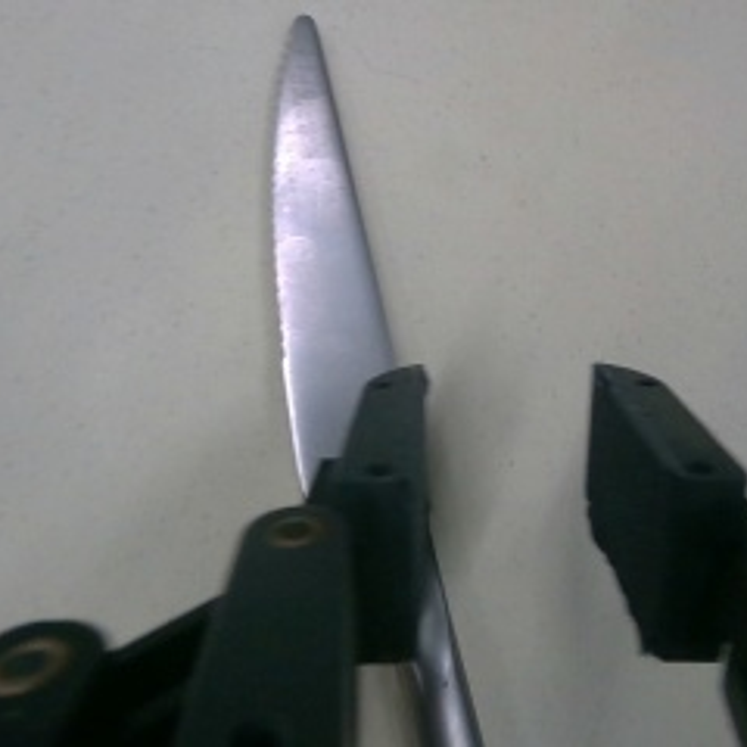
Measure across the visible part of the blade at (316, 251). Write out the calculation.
Actual size ≈ 1.8 cm
Endpoints: (275, 257), (365, 245)
Size in pixels = √((365 - 275)² + (257 - 245)²) = 91 px
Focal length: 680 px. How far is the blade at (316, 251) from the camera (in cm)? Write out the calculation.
Distance from the camera = focal length × actual size / size in pixels = 680 × 1.8 / 91 = 13.5 cm
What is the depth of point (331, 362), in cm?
12.2
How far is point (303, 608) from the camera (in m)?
0.059
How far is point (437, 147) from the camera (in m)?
0.146
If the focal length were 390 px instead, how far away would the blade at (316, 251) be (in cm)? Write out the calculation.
Distance from the camera = focal length × actual size / size in pixels = 390 × 1.8 / 91 = 7.7 cm
